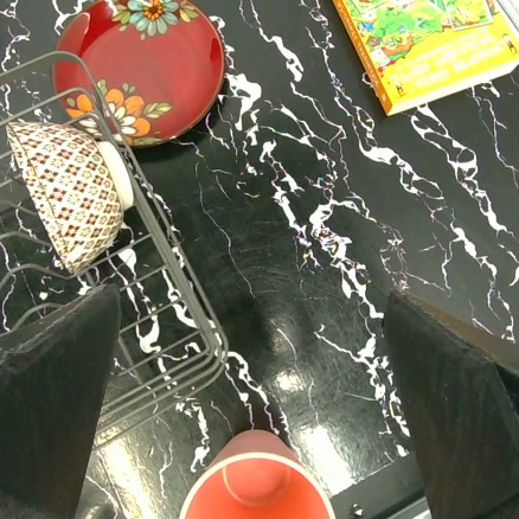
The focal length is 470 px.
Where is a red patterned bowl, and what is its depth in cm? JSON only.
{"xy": [147, 63], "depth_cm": 43.3}
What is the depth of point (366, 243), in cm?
40.8
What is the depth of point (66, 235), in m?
0.297
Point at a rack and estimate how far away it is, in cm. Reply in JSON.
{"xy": [219, 352], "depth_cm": 38.7}
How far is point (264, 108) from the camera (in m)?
0.432
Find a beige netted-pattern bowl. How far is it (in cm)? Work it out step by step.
Pixel: (70, 186)
Endpoints: (52, 123), (107, 248)
Size in pixels = √((107 - 52)² + (248 - 123)²) = 137 px
Real size ≈ 9.1 cm
Depth = focal length · real size / size in pixels = 470 · 9.1 / 137 = 31.2 cm
